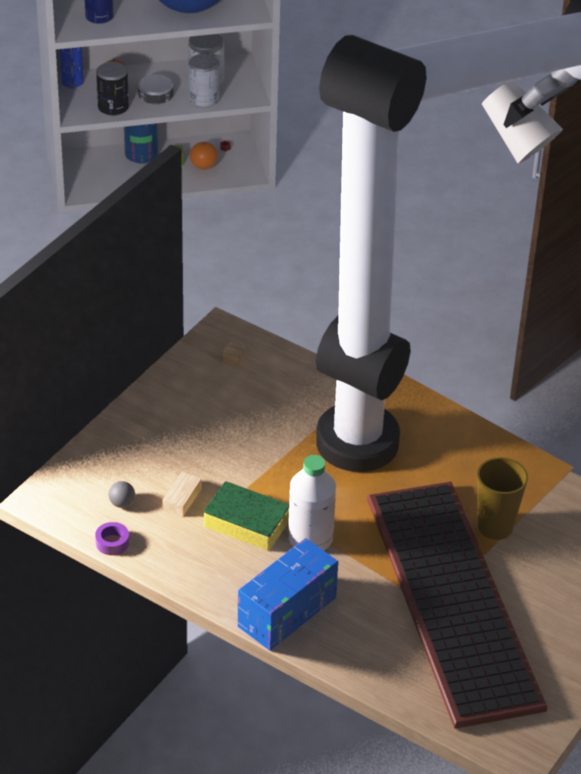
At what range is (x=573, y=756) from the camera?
3.893 metres

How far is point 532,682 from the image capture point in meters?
2.798

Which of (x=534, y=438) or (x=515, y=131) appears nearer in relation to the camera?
(x=515, y=131)

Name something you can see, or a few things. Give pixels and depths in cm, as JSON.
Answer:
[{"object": "keyboard", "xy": [455, 606], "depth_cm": 289.1}, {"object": "block", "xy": [181, 494], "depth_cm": 302.8}]

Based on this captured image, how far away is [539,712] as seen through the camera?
2.775 m

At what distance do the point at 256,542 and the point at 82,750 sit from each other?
39.66 inches

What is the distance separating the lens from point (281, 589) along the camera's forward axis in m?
2.823

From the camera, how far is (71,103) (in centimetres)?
496.1

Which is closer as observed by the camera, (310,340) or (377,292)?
(377,292)

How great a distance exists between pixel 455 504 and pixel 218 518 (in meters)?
0.351

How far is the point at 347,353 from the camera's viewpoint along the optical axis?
9.778 feet

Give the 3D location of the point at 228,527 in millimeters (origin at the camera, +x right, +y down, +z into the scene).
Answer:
(-90, 203, 2987)

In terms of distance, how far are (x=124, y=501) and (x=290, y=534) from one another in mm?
249

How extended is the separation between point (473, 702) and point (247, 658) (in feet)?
4.337

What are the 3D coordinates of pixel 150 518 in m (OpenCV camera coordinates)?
(-0.205, 0.192, 3.023)

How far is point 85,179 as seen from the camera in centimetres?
513.1

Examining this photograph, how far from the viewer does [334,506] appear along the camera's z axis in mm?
2951

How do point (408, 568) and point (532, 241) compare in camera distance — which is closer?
point (408, 568)
